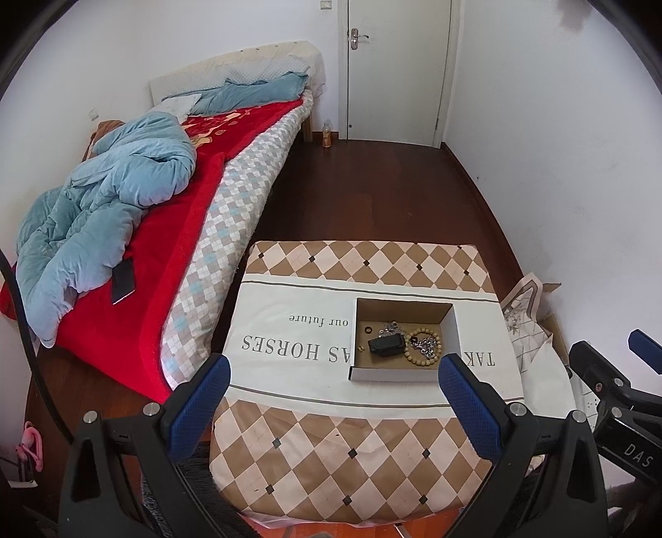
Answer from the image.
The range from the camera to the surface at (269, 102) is 1.34 meters.
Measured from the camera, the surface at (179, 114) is 1.38 meters away.
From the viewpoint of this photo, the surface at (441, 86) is 1.49 meters away.
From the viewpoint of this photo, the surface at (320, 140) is 1.99 meters away.
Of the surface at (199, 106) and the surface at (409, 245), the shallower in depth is the surface at (409, 245).
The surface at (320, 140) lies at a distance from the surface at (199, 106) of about 1.09 meters.
